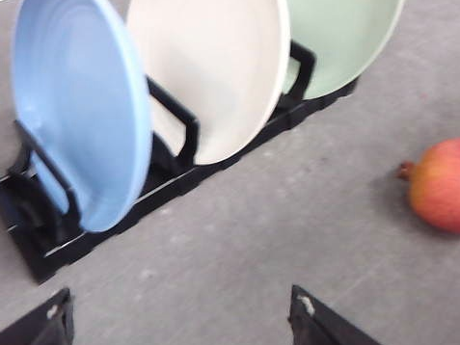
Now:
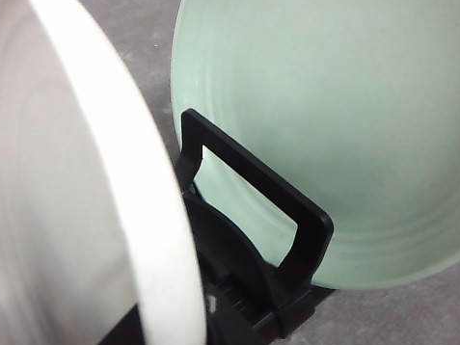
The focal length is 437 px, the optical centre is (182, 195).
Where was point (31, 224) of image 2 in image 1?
[176, 57]
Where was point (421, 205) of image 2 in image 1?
[354, 50]
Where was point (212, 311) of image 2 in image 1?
on the gripper
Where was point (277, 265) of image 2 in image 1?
[286, 93]
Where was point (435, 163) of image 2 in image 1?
[359, 30]
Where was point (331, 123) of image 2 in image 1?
[313, 20]
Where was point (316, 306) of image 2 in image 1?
[305, 119]
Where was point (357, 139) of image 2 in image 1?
[326, 26]
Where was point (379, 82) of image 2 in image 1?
out of view
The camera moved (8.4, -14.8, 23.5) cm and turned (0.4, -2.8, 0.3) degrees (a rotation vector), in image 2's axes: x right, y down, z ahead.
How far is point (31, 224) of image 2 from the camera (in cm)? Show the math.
Same point in image 1: (176, 57)
Lens distortion: small
With the camera's turn undone = (176, 57) rotated by (-0.4, 2.8, -0.3) degrees = (197, 60)
Shift in x = 197 - 31 = 166 px
Pixels from centre = 197 - 182 = 15 px
Depth = (focal length × move right - pixels from centre × move ahead) / shift = (437 × 8.4 - 15 × 23.5) / 166 = (3670.8 - 352.5) / 166 = 3318.3 / 166 = 20.0 cm
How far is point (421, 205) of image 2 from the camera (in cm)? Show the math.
Same point in image 1: (354, 50)
Lens distortion: small
With the camera's turn undone = (354, 50) rotated by (-0.4, 2.8, -0.3) degrees = (378, 49)
Shift in y = 49 - 205 = -156 px
Pixels from centre = 49 - 195 = -146 px
Depth = (focal length × move down - pixels from centre × move ahead) / shift = (437 × (-14.8) - (-146) × 23.5) / (-156) = (-6467.6 - (-3431)) / (-156) = -3036.6 / (-156) = 19.5 cm
